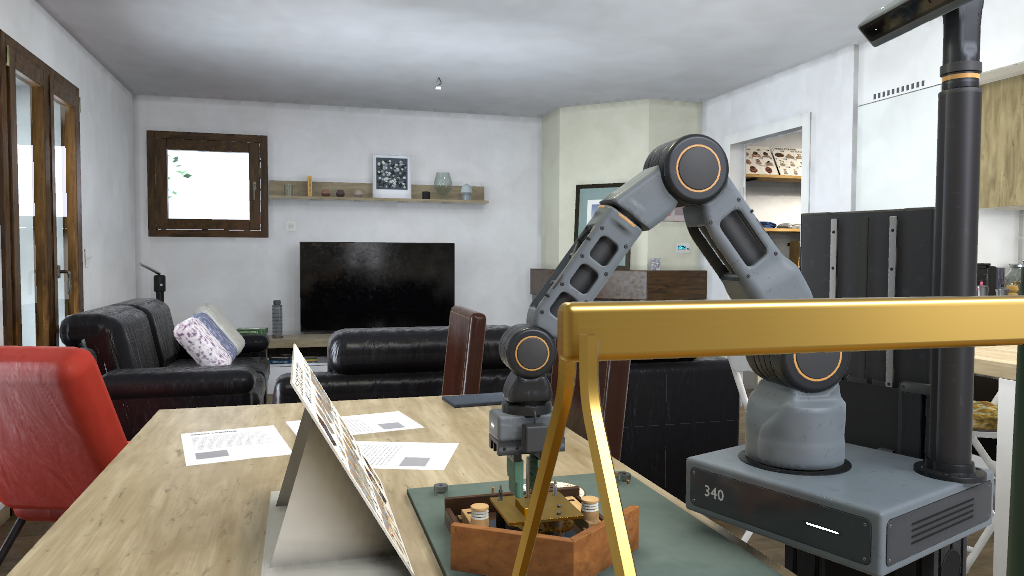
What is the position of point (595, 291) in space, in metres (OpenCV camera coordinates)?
(0.113, 0.005, 1.006)

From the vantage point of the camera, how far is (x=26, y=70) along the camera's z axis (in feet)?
11.550

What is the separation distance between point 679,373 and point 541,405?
232.6cm

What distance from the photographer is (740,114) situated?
18.385ft

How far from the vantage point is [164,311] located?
4.901m

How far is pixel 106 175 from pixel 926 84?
202.49 inches

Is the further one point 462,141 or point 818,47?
point 462,141

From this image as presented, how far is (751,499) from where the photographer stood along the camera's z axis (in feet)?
3.360

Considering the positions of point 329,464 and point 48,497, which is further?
point 48,497

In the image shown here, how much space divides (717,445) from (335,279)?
12.443 ft

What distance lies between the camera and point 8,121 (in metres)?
3.322

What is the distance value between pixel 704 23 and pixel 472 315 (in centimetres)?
259.3

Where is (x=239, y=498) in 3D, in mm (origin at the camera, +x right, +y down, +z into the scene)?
(-472, 365, 1282)

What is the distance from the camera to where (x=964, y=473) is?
1010 mm

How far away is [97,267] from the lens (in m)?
4.834

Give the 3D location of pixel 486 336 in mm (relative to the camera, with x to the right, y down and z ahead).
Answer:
(-102, 195, 2972)

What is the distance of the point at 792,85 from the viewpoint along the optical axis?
5.010m

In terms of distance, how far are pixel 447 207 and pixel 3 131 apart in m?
3.745

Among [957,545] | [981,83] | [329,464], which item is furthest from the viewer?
[981,83]

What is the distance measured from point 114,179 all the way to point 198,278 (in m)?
1.082

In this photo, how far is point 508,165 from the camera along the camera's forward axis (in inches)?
266.20

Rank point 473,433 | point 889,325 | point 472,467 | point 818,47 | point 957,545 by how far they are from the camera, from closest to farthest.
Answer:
point 889,325, point 957,545, point 472,467, point 473,433, point 818,47

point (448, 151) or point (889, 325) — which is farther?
point (448, 151)
